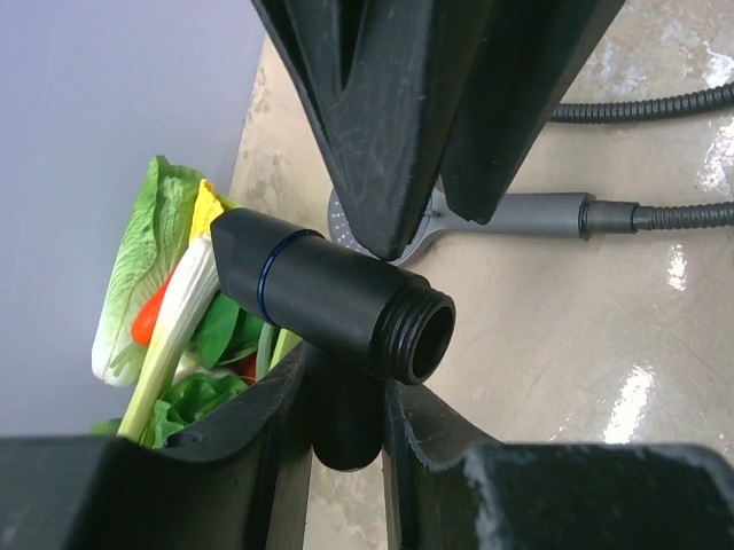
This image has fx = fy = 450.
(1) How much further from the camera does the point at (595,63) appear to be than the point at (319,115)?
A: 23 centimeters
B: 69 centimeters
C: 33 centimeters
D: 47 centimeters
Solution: A: 23 centimeters
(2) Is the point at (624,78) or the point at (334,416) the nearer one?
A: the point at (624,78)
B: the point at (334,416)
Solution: B: the point at (334,416)
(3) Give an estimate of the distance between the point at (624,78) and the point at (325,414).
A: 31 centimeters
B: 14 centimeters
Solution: A: 31 centimeters
